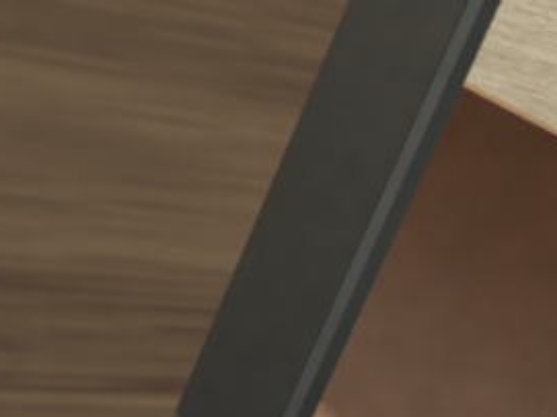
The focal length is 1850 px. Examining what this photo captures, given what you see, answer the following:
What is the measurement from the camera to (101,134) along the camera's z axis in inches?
14.46

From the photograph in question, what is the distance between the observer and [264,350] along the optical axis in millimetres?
803

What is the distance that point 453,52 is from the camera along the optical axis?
2.395 feet

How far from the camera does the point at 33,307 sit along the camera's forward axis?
1.240ft
